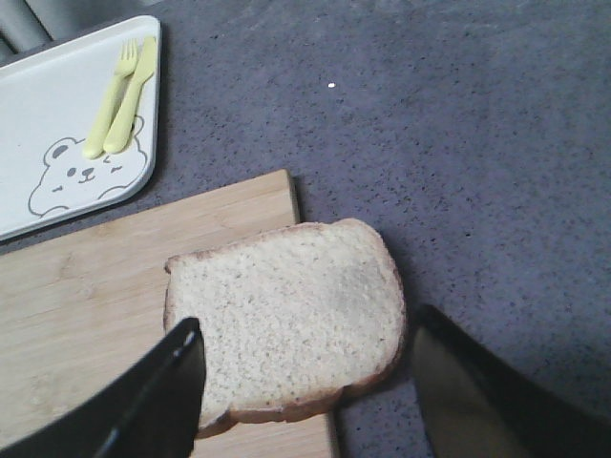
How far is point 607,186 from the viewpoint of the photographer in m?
0.279

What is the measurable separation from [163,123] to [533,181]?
12.26 inches

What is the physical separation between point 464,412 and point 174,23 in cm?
54.5

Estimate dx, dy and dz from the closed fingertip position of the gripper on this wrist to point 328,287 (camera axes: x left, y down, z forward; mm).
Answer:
(-11, 6, 141)

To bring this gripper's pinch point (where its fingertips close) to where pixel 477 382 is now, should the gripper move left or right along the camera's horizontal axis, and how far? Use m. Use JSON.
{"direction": "right", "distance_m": 0.026}

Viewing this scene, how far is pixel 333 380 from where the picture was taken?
0.229m

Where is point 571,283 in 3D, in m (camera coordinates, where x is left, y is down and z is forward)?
(-0.144, 0.035, 0.254)

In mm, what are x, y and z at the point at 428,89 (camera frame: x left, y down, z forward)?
(-97, -100, 365)

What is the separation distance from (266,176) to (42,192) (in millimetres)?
221

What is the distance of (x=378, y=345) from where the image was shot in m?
0.233

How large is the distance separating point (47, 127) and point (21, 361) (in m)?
0.263

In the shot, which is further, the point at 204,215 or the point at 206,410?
the point at 204,215

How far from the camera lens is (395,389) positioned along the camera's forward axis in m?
0.250

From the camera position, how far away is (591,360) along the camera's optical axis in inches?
9.10

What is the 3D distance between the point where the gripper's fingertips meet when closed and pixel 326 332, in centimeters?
13.1

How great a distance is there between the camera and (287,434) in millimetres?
238

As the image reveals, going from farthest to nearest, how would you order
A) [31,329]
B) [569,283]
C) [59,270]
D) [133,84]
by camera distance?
[133,84], [59,270], [31,329], [569,283]

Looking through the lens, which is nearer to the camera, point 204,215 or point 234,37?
point 204,215

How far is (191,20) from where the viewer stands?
0.527 metres

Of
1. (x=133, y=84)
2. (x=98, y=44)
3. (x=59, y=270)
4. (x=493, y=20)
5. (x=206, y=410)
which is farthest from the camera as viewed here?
(x=98, y=44)

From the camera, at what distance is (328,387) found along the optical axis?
228 millimetres

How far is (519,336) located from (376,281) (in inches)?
3.09

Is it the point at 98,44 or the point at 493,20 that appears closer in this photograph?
the point at 493,20

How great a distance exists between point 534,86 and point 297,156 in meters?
0.177

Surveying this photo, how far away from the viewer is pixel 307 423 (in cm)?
23.9

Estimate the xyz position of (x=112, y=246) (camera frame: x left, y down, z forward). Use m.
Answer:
(0.137, 0.021, 0.340)

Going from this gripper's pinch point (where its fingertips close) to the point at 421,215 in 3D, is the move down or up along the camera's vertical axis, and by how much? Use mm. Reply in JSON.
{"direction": "up", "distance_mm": 34}
